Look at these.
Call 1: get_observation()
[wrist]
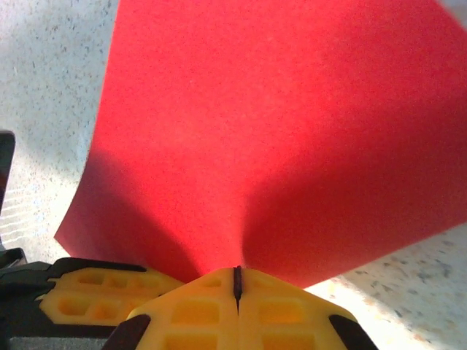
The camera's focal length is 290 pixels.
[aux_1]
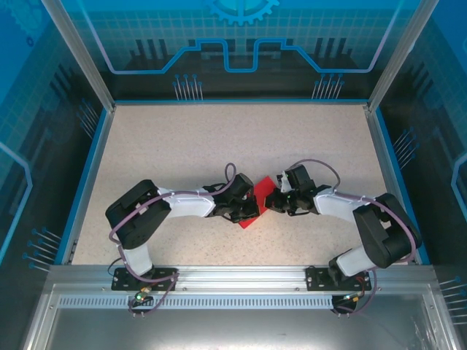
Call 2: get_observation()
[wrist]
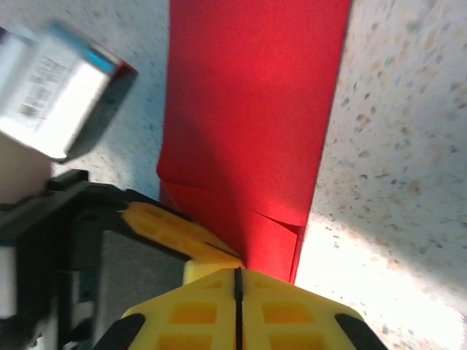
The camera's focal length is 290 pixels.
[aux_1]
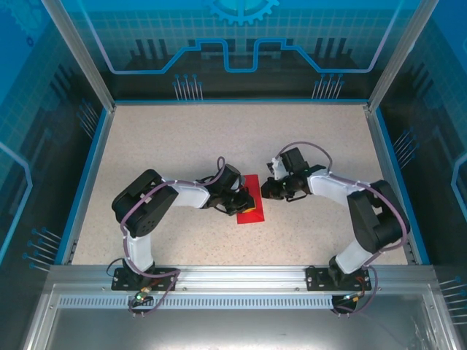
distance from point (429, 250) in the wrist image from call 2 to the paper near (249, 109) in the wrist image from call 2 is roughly 8.9 cm
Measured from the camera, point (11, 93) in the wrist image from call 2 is 9.0 cm away.
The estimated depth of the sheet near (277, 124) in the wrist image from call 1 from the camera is 9.8 cm.
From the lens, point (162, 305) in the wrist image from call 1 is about 6.7 cm away.
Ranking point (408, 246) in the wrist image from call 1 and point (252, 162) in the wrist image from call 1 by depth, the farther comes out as point (252, 162) in the wrist image from call 1.
